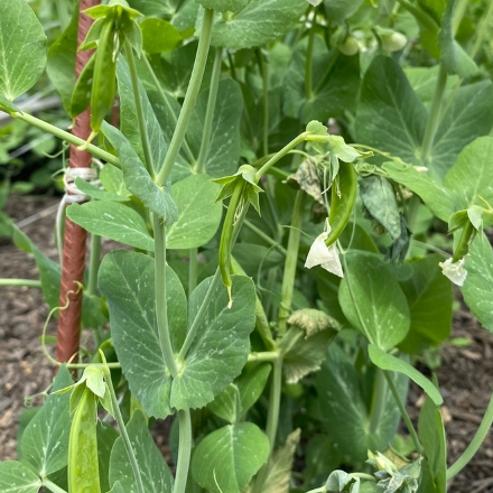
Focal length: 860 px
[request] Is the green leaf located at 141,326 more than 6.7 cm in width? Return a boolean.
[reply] False
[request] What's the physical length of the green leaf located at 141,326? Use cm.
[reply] 7.8
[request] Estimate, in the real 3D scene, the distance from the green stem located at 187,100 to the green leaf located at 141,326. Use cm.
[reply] 12.1
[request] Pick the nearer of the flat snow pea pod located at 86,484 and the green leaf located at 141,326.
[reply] flat snow pea pod
